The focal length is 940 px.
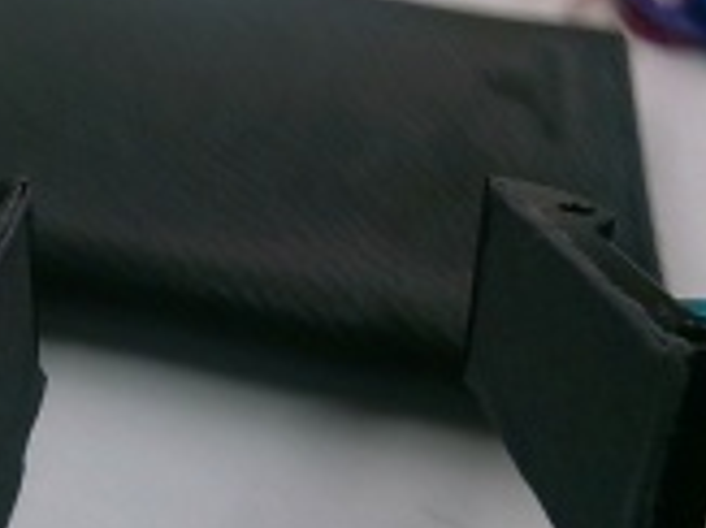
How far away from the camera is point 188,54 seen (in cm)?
18.1

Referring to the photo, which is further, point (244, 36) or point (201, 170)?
point (244, 36)

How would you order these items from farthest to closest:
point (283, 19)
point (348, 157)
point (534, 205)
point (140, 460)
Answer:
1. point (283, 19)
2. point (348, 157)
3. point (140, 460)
4. point (534, 205)

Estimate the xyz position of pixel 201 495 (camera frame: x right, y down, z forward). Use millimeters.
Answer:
(-23, 35, 143)

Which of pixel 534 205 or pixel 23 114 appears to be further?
pixel 23 114

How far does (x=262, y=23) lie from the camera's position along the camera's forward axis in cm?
19.0

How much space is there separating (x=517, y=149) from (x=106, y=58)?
79 millimetres

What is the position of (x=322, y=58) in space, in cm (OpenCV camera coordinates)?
(-0.6, -4.0, 18.4)

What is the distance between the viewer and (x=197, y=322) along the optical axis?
14.8cm

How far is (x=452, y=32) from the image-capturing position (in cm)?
19.6

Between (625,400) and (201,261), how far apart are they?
3.14 inches

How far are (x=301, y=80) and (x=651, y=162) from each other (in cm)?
7.7

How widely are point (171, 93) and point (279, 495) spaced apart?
3.01 inches

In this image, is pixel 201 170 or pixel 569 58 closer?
pixel 201 170

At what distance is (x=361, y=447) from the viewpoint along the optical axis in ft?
0.502

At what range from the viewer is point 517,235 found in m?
0.101

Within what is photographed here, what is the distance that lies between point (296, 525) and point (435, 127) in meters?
0.076

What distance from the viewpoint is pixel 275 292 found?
0.481 feet

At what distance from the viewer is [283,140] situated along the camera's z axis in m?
0.168

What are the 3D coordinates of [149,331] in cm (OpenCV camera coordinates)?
(-3.3, 1.1, 15.1)

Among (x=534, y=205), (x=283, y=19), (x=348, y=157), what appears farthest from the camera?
(x=283, y=19)

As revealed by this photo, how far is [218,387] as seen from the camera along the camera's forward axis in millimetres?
156

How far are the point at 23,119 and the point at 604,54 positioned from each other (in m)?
0.118
